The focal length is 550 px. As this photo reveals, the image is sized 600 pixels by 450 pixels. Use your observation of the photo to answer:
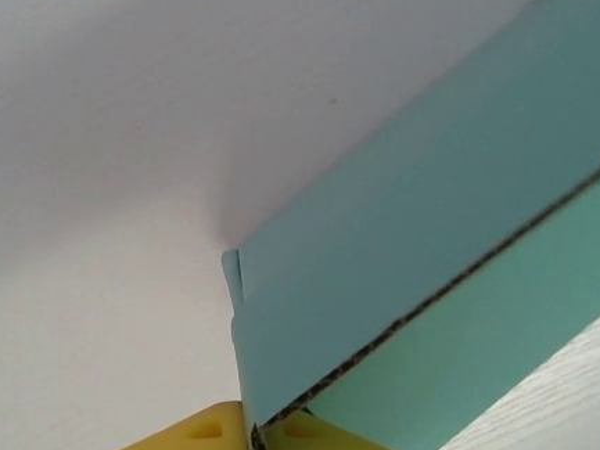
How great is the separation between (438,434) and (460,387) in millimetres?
21

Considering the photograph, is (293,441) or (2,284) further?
(2,284)

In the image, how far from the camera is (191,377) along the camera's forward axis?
0.692 feet

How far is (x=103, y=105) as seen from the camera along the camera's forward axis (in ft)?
0.657

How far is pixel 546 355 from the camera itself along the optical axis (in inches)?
8.67

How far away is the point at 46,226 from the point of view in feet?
0.663

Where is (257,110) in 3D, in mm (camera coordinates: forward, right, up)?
(205, -16, 43)

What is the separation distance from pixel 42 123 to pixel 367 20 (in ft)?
0.423

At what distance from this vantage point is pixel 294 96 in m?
0.206

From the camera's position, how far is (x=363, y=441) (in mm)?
77

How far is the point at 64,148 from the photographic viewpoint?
7.89 inches

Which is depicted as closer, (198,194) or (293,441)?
(293,441)

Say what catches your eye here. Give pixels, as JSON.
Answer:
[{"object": "box", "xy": [452, 218]}]

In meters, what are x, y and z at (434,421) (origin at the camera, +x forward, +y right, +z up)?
(0.219, 0.053, -0.078)

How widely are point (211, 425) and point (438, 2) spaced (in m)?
0.182

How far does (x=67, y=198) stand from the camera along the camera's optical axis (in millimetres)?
202

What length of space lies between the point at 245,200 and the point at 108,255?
0.057 metres
